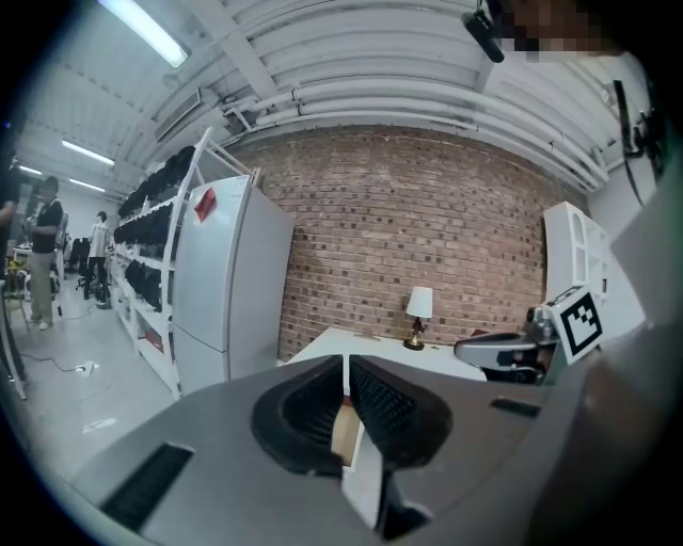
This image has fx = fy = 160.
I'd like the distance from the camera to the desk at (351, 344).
88.2 centimetres
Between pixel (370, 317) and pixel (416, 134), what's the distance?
159.6 centimetres
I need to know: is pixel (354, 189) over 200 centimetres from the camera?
No
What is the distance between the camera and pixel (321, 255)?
118.3 centimetres
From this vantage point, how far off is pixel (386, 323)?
106.3 centimetres
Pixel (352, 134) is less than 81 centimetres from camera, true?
No
